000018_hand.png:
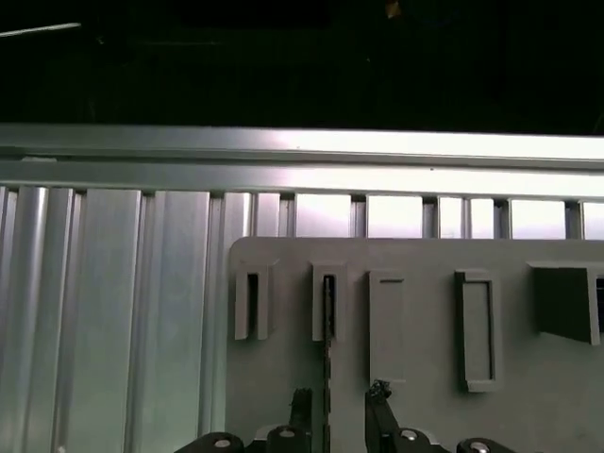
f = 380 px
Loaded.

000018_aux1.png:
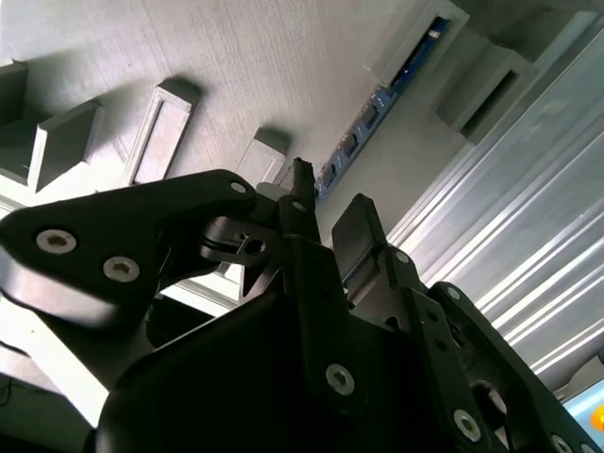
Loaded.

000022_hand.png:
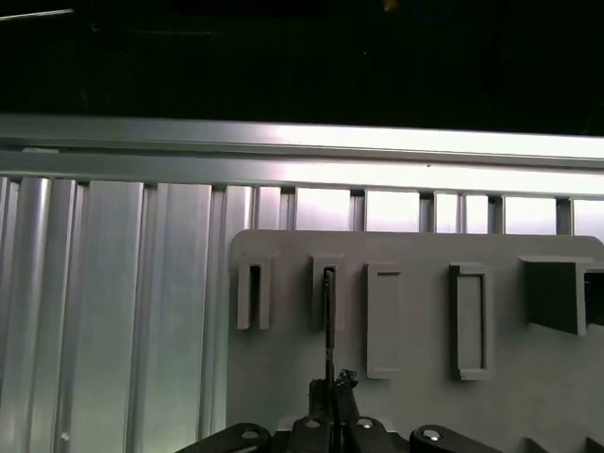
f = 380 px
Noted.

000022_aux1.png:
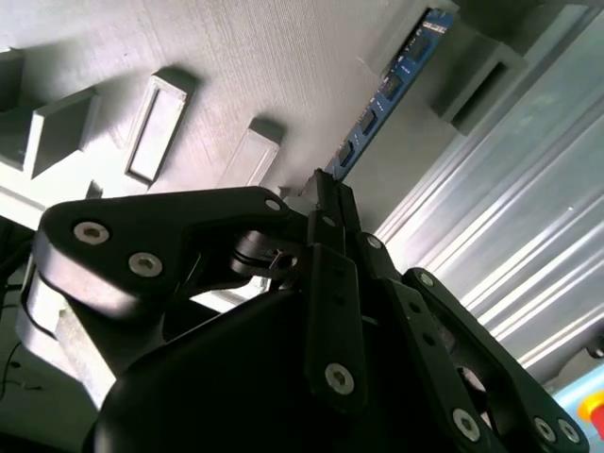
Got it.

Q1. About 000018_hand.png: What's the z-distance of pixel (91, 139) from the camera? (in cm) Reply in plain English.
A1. Close to 20.4 cm.

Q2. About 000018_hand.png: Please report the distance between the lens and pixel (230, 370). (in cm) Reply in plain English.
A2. It's roughly 19.5 cm from the lens.

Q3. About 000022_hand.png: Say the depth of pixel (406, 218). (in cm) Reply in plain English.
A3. Pixel (406, 218) sits about 21.0 cm away.

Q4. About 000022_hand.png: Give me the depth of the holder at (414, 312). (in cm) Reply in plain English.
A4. Roughly 20.1 cm.

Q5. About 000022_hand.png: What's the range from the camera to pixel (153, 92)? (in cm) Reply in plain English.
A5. Pixel (153, 92) sits about 87.0 cm away.

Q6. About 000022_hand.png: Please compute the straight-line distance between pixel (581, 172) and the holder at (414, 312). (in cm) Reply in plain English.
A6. My estimate is 12.8 cm.

